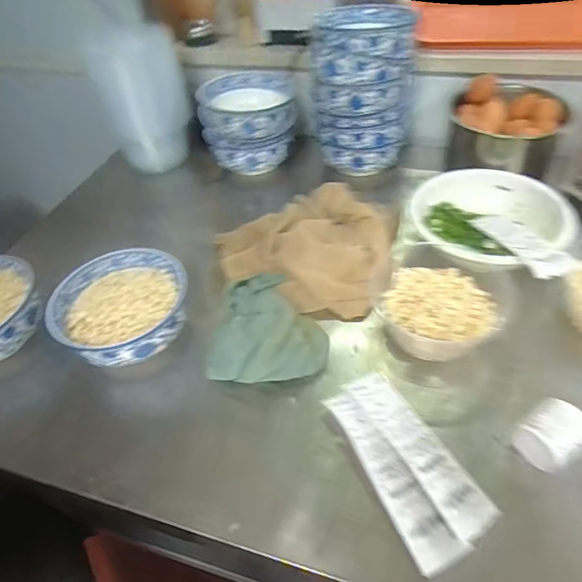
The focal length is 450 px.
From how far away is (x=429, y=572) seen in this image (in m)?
0.404

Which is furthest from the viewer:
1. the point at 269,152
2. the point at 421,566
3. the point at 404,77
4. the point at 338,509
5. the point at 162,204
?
the point at 162,204

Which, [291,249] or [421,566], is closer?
[421,566]

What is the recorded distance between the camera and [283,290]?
0.631 metres

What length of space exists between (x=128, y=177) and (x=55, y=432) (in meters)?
0.623

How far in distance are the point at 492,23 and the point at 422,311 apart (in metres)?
0.719

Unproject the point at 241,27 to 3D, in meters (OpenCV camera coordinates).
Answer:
(-0.102, -0.546, 0.934)

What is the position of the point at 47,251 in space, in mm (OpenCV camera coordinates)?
(-463, -75, 863)

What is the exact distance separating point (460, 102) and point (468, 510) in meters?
0.649

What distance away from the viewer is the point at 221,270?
698 mm

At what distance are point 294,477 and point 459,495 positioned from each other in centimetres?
16.6

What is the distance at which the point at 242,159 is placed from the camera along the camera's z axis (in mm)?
835

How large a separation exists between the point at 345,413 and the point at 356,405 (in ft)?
0.064

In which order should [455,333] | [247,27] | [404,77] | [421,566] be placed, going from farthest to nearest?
[247,27] → [404,77] → [455,333] → [421,566]

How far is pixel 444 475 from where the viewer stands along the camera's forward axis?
1.525 feet

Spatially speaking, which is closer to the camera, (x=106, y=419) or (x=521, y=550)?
(x=521, y=550)

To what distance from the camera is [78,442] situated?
21.33 inches

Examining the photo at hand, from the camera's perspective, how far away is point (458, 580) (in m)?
0.415

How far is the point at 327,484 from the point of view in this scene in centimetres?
46.5

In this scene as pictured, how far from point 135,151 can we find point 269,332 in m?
0.559

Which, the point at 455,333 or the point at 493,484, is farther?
the point at 455,333

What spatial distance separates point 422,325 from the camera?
1.822 ft

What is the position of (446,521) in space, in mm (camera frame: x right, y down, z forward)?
(147, 217, 428)
